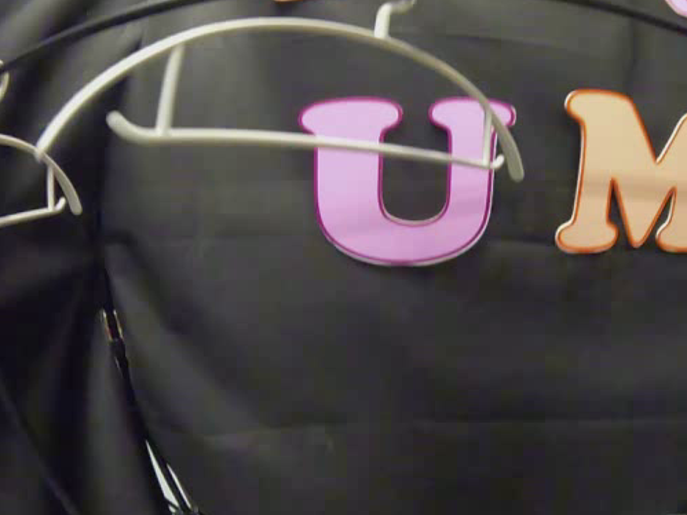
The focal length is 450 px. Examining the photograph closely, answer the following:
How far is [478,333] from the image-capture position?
0.634 metres

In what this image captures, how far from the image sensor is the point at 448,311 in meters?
0.635

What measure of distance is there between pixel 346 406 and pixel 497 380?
251 millimetres

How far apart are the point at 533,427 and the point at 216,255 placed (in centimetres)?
61.5

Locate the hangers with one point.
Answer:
(293, 99)

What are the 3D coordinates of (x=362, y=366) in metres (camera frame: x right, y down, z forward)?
(0.027, 0.190, 0.660)

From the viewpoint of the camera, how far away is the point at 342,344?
65.9 centimetres

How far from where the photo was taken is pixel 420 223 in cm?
62.5

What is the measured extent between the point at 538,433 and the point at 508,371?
0.158 meters

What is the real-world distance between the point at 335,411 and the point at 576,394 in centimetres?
41.3

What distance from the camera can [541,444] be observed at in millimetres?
650

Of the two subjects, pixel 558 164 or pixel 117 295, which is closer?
pixel 558 164

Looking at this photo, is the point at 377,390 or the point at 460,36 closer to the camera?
the point at 460,36

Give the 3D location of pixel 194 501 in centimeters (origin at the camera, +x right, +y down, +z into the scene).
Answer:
(-34.0, 52.6, 73.6)

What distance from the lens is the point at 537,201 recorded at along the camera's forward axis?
1.929ft

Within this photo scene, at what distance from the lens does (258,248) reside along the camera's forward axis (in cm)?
65.4

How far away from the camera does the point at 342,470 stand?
0.680 metres
